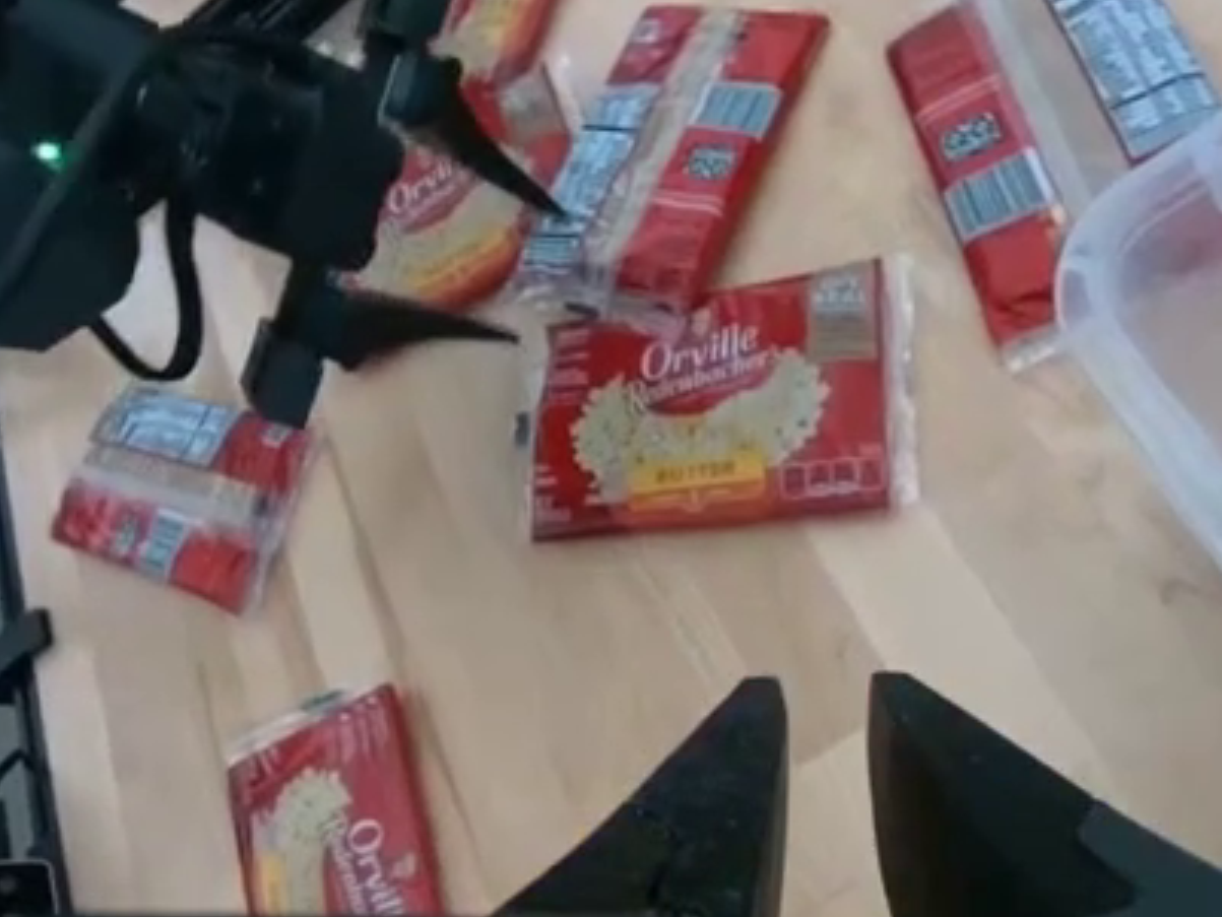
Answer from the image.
[request] In a horizontally flipped print of this photo, which half, right or left, should you tell a friend to check for the barcode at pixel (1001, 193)?
[reply] Left.
[request] For a person standing where the camera is and facing the same way, which hand, left or right, is farther from the barcode?
[reply] Left.
